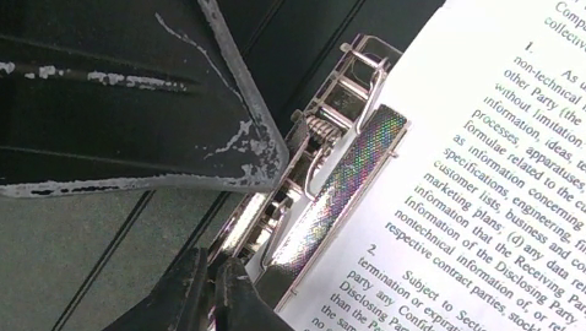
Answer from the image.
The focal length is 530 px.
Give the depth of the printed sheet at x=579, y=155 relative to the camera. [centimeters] Around 15.2 cm.
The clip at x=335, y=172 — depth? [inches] Around 6.1 in.
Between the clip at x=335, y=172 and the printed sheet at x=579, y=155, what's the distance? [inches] The distance is about 2.6 in.
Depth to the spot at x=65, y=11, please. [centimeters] The spot at x=65, y=11 sits about 9.3 cm away.
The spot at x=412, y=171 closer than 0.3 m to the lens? yes
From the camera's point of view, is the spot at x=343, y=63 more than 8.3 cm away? yes
